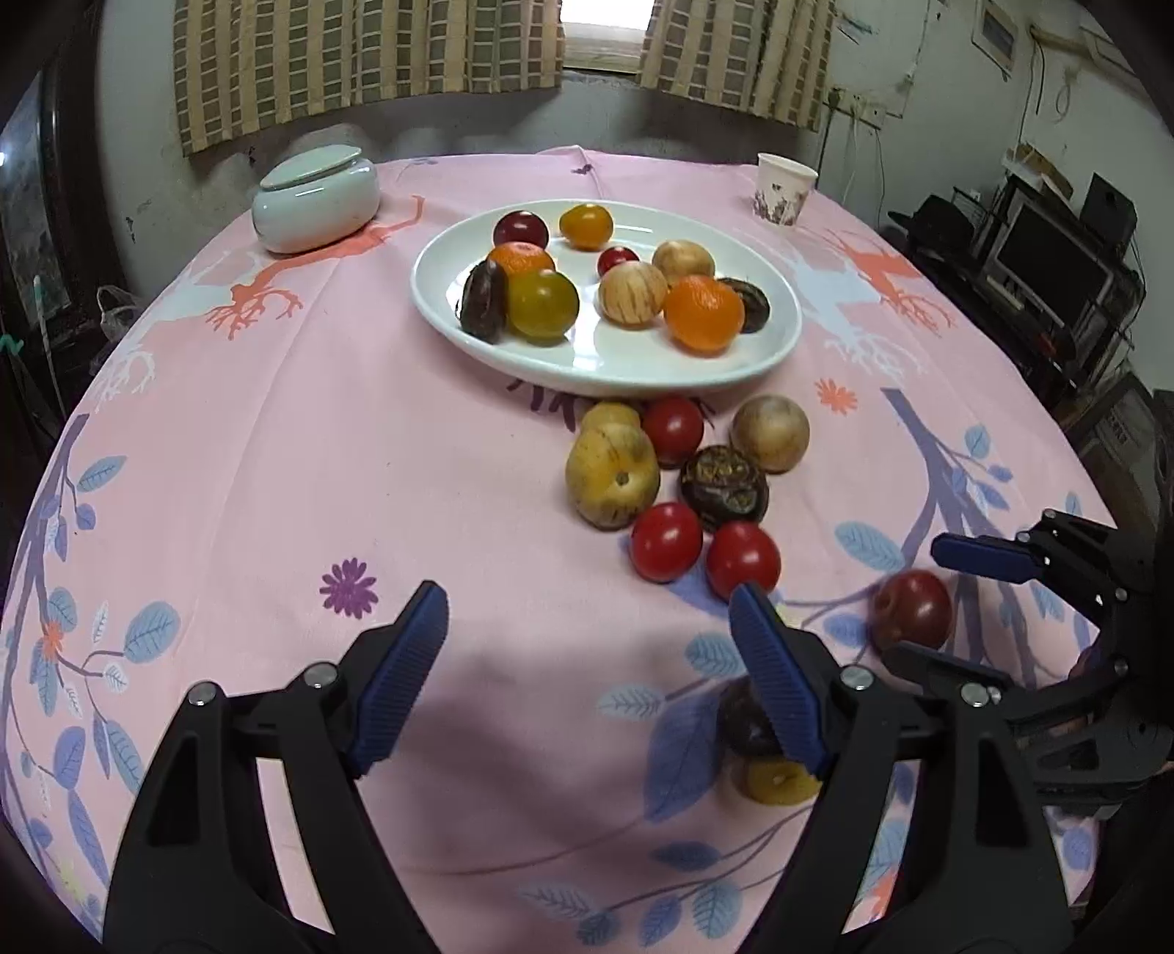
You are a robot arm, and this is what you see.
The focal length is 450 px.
1. how far apart the small red tomato at 666,534 and the orange at 703,310
Answer in centimeters.
roughly 14 cm
2. I'm trying to figure out if the white plate or the paper cup is closer to the camera. Which?
the white plate
3. I'm curious how wide the small red tomato at 666,534 is. Answer in centimeters.
roughly 3 cm
4. which is deeper the orange at 703,310 or the small red tomato at 666,534
the orange
